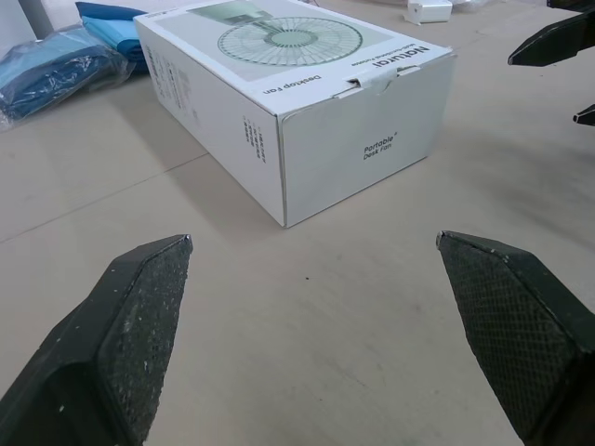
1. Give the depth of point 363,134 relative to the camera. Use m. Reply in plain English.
In this image, the depth of point 363,134 is roughly 0.228 m.
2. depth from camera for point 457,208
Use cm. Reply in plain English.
From the viewpoint of this photo, point 457,208 is 25.1 cm away.
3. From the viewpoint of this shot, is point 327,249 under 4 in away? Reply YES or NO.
NO
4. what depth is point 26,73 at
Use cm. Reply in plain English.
Looking through the camera, point 26,73 is about 36.7 cm away.
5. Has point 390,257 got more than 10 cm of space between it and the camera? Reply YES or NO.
YES
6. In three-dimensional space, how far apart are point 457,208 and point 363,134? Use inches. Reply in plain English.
Taking depth into account, point 457,208 and point 363,134 are 3.4 in apart.
